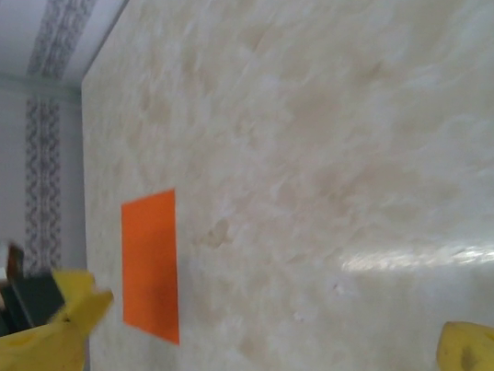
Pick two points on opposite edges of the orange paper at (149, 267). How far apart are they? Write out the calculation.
Real size ≈ 19.3 cm
Endpoints: (147, 197), (151, 333)
Size in the image = sqrt((151 - 147)^2 + (333 - 197)^2) = 136 px
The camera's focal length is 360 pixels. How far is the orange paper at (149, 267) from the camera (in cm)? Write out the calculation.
Distance from the camera = focal length * real size / size in the image = 360 * 19.3 / 136 = 51.1 cm
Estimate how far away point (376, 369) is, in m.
0.236
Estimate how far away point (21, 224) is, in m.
0.763
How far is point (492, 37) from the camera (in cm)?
18.9
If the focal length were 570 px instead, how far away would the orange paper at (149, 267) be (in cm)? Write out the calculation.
Distance from the camera = focal length * real size / size in the image = 570 * 19.3 / 136 = 80.9 cm
